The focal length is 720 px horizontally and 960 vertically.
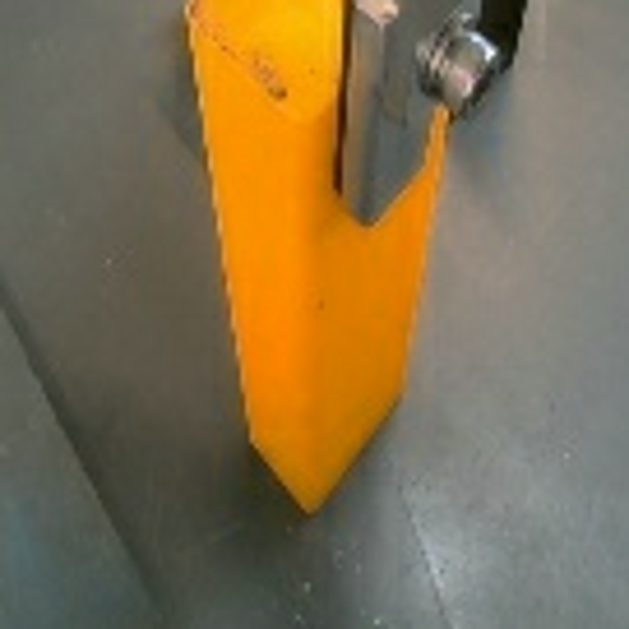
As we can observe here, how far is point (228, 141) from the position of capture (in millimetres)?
151

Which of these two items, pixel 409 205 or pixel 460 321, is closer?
pixel 409 205

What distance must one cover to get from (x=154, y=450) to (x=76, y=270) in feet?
0.23

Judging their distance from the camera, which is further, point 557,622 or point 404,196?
point 557,622

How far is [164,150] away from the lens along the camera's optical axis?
30.8 cm

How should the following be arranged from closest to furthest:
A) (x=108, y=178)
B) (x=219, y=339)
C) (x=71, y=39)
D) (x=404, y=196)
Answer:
(x=404, y=196), (x=219, y=339), (x=108, y=178), (x=71, y=39)

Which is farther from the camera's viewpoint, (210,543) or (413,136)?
(210,543)

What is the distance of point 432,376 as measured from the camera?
0.27 metres

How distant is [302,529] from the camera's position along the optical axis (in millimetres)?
246

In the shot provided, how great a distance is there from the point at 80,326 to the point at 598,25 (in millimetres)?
250

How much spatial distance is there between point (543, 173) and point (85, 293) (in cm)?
18.9

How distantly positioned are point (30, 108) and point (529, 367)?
0.23m

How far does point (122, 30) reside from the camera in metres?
0.34

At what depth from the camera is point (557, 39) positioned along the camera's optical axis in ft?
1.07

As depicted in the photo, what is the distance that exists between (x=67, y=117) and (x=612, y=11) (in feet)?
0.83

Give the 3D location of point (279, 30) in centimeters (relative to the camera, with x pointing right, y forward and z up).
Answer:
(-0.7, 13.5, 4.1)

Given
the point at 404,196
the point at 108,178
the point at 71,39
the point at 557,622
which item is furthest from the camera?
the point at 71,39

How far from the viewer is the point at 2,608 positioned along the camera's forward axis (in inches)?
7.67

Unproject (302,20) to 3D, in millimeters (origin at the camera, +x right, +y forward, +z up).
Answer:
(-2, 136, 42)

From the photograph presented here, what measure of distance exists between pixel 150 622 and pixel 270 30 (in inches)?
5.77

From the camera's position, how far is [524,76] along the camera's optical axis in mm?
320

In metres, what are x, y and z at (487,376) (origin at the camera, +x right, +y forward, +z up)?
(0.062, 0.266, -0.017)

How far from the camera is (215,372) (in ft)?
0.88
